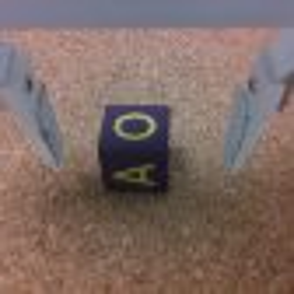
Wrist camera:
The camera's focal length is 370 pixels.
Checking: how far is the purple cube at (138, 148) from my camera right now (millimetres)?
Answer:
160
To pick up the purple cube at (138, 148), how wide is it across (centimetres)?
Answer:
2.9
